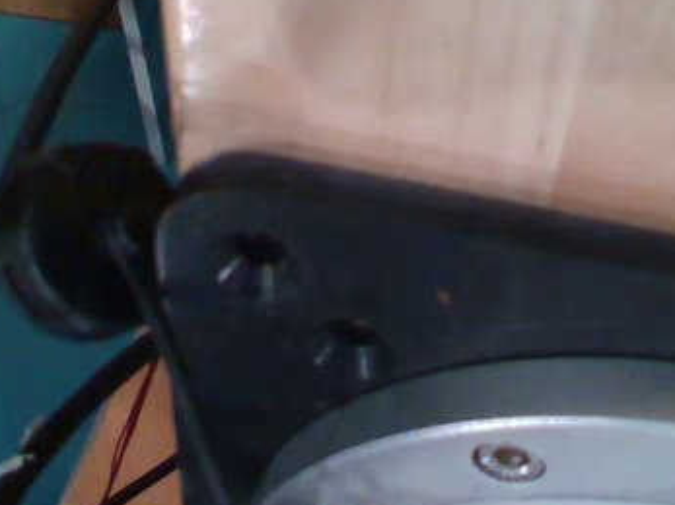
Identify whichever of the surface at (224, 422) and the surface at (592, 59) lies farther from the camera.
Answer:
The surface at (224, 422).
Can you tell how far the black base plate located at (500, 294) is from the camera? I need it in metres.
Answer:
0.131 m.
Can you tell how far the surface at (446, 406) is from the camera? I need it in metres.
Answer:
0.139 m.
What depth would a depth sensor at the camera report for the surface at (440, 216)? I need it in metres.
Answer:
0.126 m.
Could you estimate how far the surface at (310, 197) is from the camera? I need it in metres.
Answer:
0.127 m.
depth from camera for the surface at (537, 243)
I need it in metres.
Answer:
0.125 m.
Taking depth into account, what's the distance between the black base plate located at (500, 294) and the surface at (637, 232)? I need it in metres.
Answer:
0.016 m.
